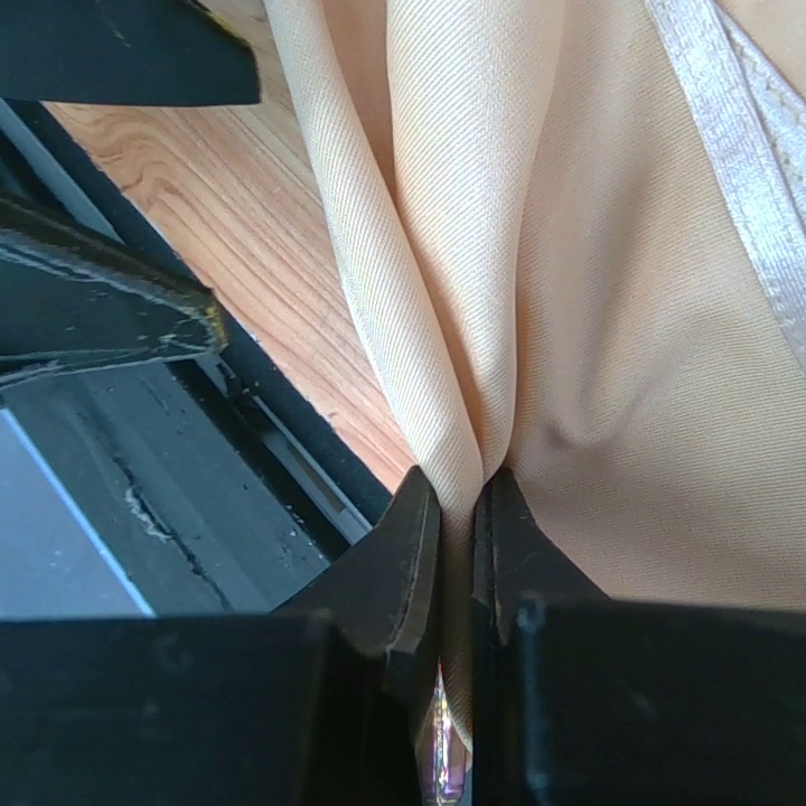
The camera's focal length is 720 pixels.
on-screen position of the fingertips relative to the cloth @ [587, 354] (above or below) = Below.
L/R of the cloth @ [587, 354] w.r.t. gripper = Right.
